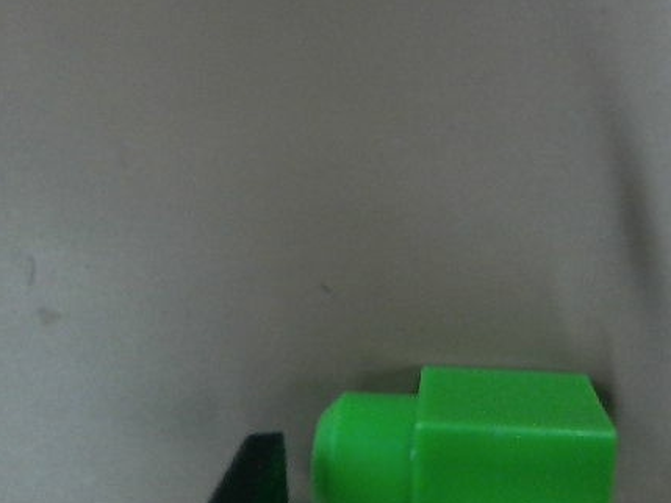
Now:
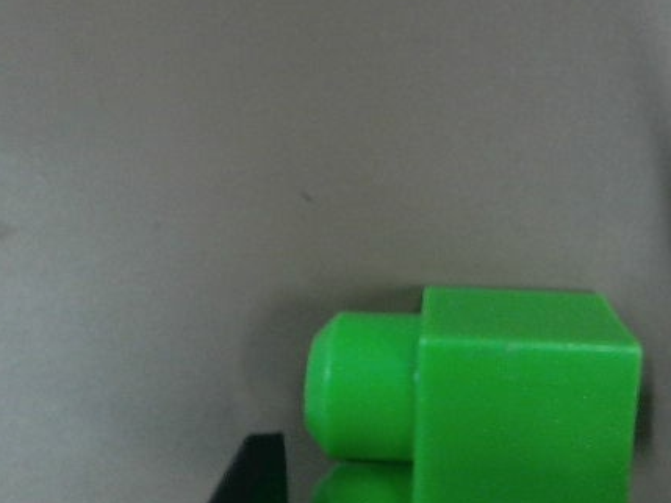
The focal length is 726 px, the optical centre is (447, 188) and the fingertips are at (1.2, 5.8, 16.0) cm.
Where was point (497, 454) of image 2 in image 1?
out of view
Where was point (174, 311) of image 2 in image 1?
[198, 389]
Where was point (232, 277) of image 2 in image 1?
[249, 357]
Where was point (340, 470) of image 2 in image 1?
out of view
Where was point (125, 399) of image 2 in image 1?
[154, 471]
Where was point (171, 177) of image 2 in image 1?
[198, 265]
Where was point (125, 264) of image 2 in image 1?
[158, 348]
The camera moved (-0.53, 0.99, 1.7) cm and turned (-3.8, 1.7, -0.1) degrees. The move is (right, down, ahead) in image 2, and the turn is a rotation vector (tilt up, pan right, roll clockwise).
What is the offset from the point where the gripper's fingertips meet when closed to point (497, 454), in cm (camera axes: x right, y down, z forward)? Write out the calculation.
Match in image 1: out of view, so can't triangulate
Estimated depth ~ 12.7 cm
Right of the camera = (x - centre x) * depth / focal length = (497 - 447) * 12.7 / 726 = 0.9 cm
Down from the camera = (y - centre y) * depth / focal length = (454 - 188) * 12.7 / 726 = 4.7 cm
From the fingertips = (right, down, depth) - fingertips = (0.9, 4.7, 12.7) - (1.2, 5.8, 16.0) = (-0.3, -1.1, -3.3) cm
Between the fingers? maybe
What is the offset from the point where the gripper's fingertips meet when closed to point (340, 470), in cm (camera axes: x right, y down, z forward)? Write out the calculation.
Match in image 1: out of view, so can't triangulate
Estimated depth ~ 14.5 cm
Right of the camera = (x - centre x) * depth / focal length = (340 - 447) * 14.5 / 726 = -2.1 cm
Down from the camera = (y - centre y) * depth / focal length = (470 - 188) * 14.5 / 726 = 5.6 cm
From the fingertips = (right, down, depth) - fingertips = (-2.1, 5.6, 14.5) - (1.2, 5.8, 16.0) = (-3.3, -0.2, -1.5) cm
Between the fingers? maybe
